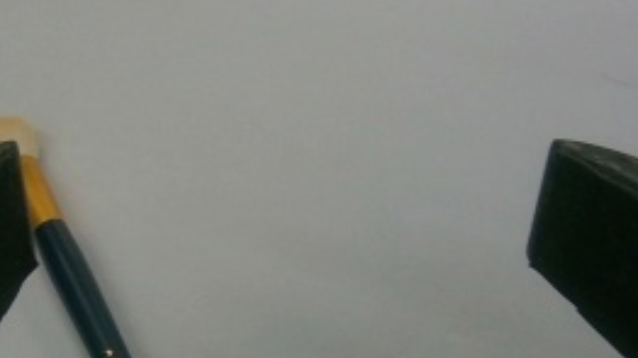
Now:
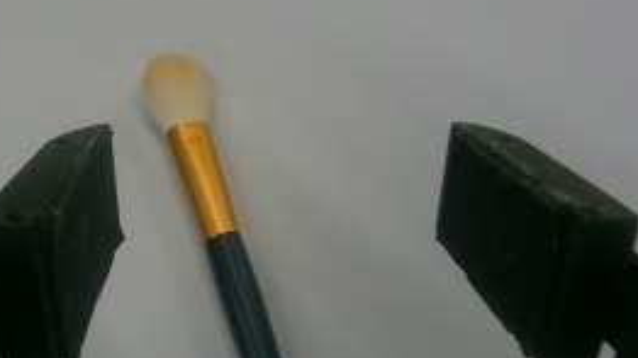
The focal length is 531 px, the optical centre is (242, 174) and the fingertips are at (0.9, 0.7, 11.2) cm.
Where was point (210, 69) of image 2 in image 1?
[40, 127]
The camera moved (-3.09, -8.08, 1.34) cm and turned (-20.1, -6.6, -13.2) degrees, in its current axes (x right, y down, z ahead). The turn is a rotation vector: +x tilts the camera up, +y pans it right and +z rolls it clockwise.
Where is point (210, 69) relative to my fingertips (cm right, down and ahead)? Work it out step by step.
Same point in image 1: (40, 127)
Lens distortion: small
Corrected for the turn = (40, 127) rotated by (20.1, 6.6, 13.2) degrees = (128, -112)
Shift in y = -112 - 69 = -181 px
Pixels from centre = -112 - 174 = -286 px
Depth = (focal length * move down - pixels from centre * move ahead) / shift = (531 * (-8.08) - (-286) * 1.34) / (-181) = (-4290.48 - (-383.24)) / (-181) = -3907.24 / (-181) = 21.6 cm
Right of the camera = (x - centre x) * depth / focal length = (210 - 242) * 21.6 / 531 = -1.3 cm
Down from the camera = (y - centre y) * depth / focal length = (69 - 174) * 21.6 / 531 = -4.3 cm
Offset = (right, down, depth) - fingertips = (-1.3, -4.3, 21.6) - (0.9, 0.7, 11.2) = (-2.2, -5.0, 10.4) cm
Between the fingers? no
